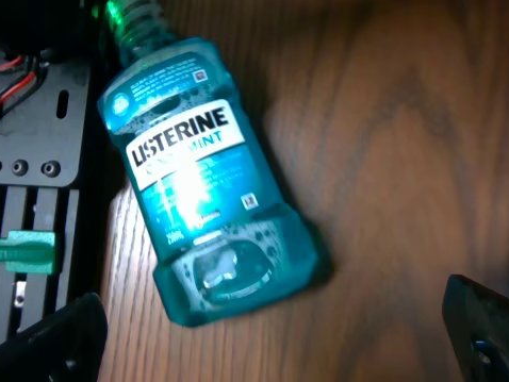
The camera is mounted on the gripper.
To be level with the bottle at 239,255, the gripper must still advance 5.5 cm.
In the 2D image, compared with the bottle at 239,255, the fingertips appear lower.
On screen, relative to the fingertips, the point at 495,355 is lower.
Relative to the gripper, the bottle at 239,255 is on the left.
